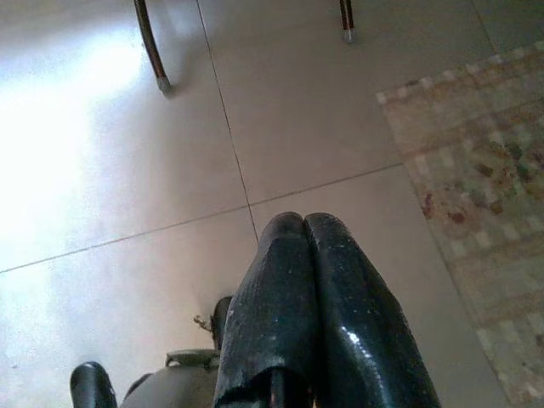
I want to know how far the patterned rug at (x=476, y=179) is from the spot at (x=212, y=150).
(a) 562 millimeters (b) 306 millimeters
(a)
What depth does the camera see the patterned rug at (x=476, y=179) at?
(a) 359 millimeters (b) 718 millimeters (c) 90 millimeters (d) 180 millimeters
(b)
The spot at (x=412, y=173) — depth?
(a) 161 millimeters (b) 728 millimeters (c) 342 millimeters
(b)
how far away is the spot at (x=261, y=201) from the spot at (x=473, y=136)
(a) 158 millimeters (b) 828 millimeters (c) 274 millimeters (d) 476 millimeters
(d)
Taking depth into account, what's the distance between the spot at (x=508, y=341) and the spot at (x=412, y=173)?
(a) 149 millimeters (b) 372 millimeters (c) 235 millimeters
(b)
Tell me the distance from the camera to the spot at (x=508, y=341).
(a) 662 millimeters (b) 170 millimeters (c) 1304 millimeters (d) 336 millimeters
(a)
